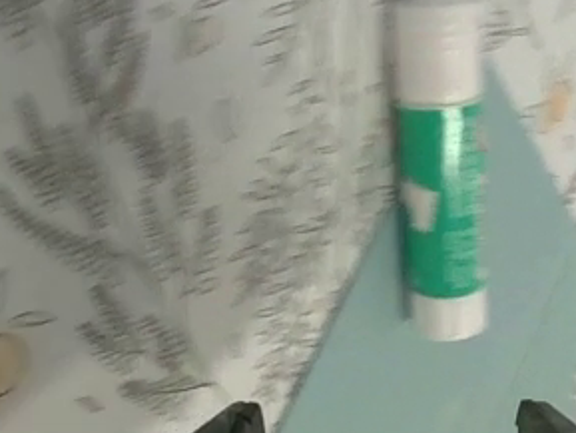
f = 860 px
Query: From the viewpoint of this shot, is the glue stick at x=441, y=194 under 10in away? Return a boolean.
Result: true
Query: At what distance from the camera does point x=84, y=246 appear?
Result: ~5.9in
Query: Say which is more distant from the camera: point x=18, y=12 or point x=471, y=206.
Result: point x=471, y=206
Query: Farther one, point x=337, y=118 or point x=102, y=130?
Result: point x=337, y=118
